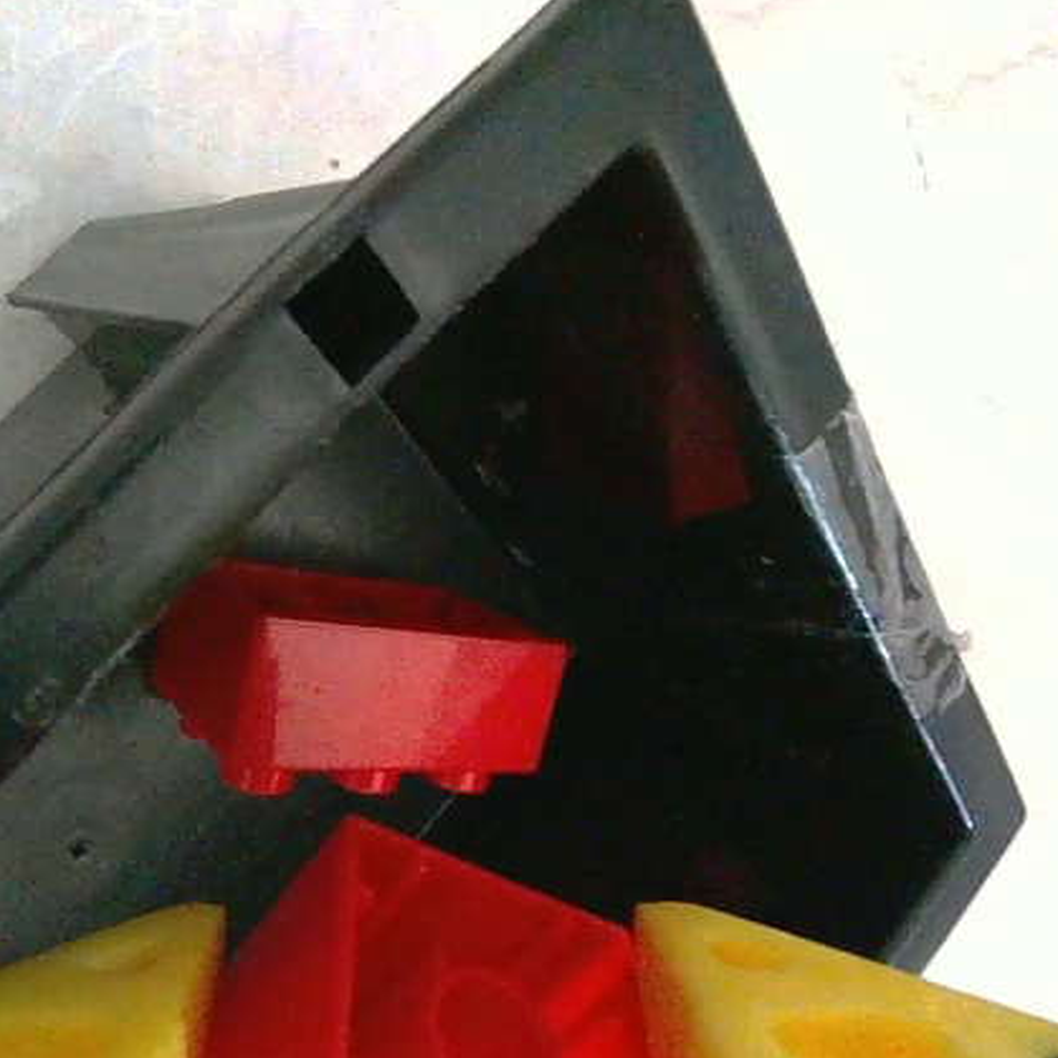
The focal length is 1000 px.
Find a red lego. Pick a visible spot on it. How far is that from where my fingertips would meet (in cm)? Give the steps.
Where the fingertips would meet: pixel (434, 956), depth ≈ 9.3 cm
Red lego: pixel (365, 679), depth ≈ 11.8 cm
Ahead = object depth - fingertip depth = 11.8 - 9.3 = 2.5 cm
Right of the fingertips ≈ -0.8 cm
Down from the fingertips ≈ -2.3 cm
Straight-line distance = sqrt(ahead^2 + right^2 + down^2) = sqrt(2.5^2 + (-0.8)^2 + (-2.3)^2) = 3.5 cm
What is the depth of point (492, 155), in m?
0.063
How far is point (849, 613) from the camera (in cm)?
10.3
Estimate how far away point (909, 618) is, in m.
0.105
